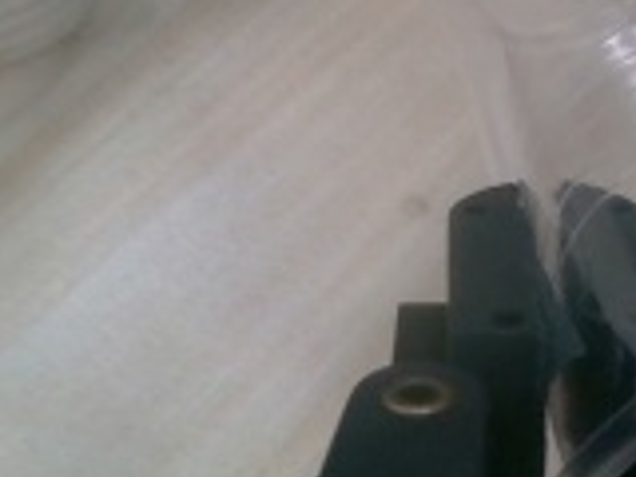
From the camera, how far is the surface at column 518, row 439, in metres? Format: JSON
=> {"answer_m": 0.076}
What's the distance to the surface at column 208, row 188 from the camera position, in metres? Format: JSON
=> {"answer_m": 0.189}
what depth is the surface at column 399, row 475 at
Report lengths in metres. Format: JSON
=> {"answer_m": 0.063}
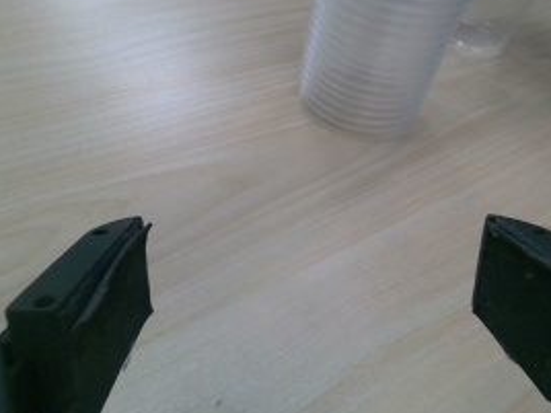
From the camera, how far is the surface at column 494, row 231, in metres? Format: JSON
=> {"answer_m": 0.091}
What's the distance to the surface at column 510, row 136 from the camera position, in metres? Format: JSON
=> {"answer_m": 0.262}
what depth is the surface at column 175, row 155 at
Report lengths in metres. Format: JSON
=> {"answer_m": 0.213}
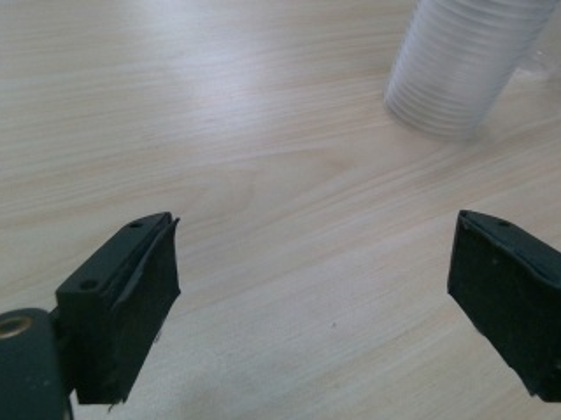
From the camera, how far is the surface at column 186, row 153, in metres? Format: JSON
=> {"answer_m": 0.214}
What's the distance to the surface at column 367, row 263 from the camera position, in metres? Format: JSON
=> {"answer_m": 0.184}
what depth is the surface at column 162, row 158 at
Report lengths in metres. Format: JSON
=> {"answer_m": 0.209}
